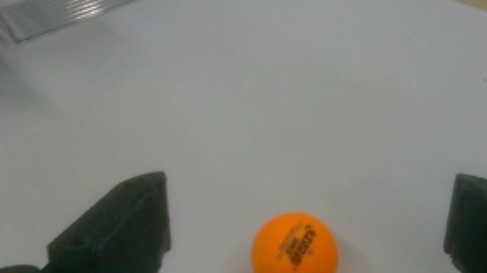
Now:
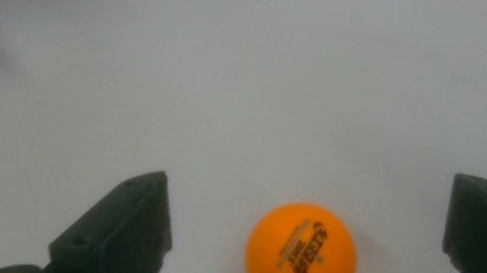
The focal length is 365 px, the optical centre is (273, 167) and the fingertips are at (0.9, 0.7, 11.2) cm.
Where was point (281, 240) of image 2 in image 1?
[281, 237]
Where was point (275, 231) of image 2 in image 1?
[275, 232]
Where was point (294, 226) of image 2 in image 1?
[290, 227]
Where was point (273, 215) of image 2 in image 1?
[273, 220]
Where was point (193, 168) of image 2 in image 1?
[197, 185]
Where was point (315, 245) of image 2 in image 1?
[306, 241]
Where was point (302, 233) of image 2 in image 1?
[296, 232]
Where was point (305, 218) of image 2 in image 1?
[299, 222]
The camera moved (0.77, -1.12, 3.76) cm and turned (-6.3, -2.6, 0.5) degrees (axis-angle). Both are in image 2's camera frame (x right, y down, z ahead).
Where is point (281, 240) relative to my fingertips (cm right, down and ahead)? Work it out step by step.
Match in image 1: (281, 237)
Lens distortion: small
With the camera's turn undone = (281, 237) rotated by (6.3, 2.6, -0.5) degrees = (298, 196)
Disparity in y = 196 − 240 = -44 px
Pixels from centre = 196 − 167 = 29 px
Depth = (focal length × move down − pixels from centre × move ahead) / disparity = (365 × (-1.12) − 29 × 3.76) / (-44) = (-408.8 − 109.04) / (-44) = -517.84 / (-44) = 11.8 cm
Right of the camera = (x − centre x) × depth / focal length = (281 − 273) × 11.8 / 365 = 0.3 cm
Down from the camera = (y − centre y) × depth / focal length = (240 − 167) × 11.8 / 365 = 2.4 cm
Offset = (right, down, depth) − fingertips = (0.3, 2.4, 11.8) − (0.9, 0.7, 11.2) = (-0.6, 1.7, 0.6) cm
Would the fingertips close on that exact spot? no
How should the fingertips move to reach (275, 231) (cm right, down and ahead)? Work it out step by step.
Match in image 1: (275, 232)
Lens distortion: small
With the camera's turn undone = (275, 232) rotated by (6.3, 2.6, -0.5) degrees = (292, 191)
Disparity in y = 191 − 231 = -40 px
Pixels from centre = 191 − 167 = 24 px
Depth = (focal length × move down − pixels from centre × move ahead) / disparity = (365 × (-1.12) − 24 × 3.76) / (-40) = (-408.8 − 90.24) / (-40) = -499.04 / (-40) = 12.5 cm
Right of the camera = (x − centre x) × depth / focal length = (275 − 273) × 12.5 / 365 = 0.1 cm
Down from the camera = (y − centre y) × depth / focal length = (231 − 167) × 12.5 / 365 = 2.2 cm
Offset = (right, down, depth) − fingertips = (0.1, 2.2, 12.5) − (0.9, 0.7, 11.2) = (-0.8, 1.5, 1.3) cm
Would the fingertips close on that exact spot? no
